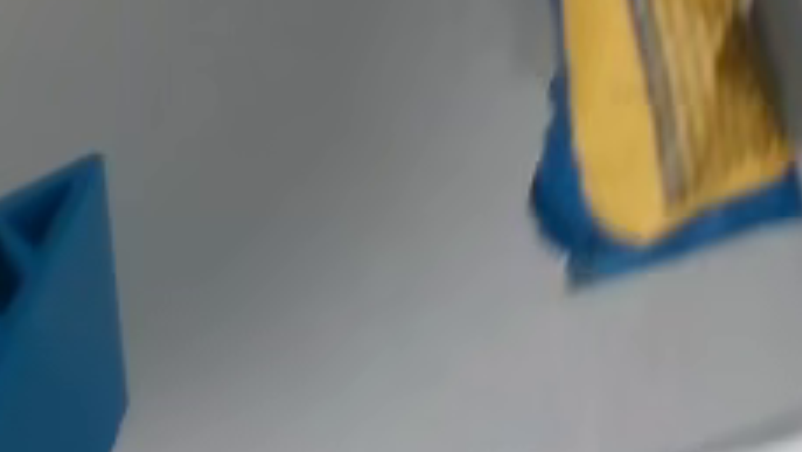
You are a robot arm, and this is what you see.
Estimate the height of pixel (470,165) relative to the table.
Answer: 0.0 centimeters
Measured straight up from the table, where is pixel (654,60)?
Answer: 3.2 centimeters
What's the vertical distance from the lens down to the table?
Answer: 30.6 centimeters
